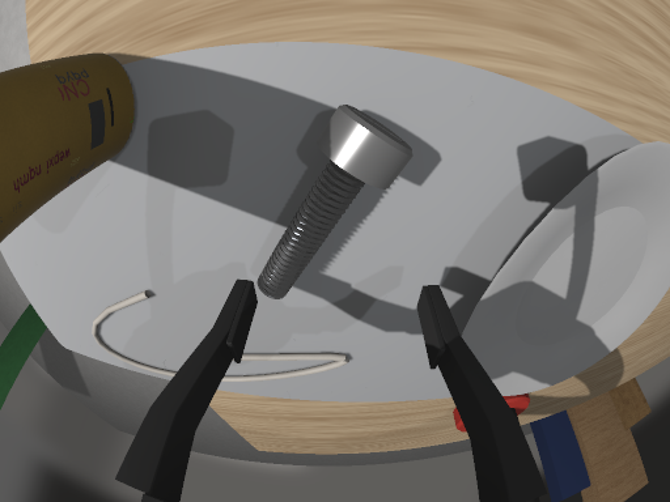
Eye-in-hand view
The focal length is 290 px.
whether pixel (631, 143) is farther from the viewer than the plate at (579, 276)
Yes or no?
no

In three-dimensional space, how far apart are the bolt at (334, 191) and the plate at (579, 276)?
The straight-line distance between the bolt at (334, 191) and the plate at (579, 276) is 17.7 cm.

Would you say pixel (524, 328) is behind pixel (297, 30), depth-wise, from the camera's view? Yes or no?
yes

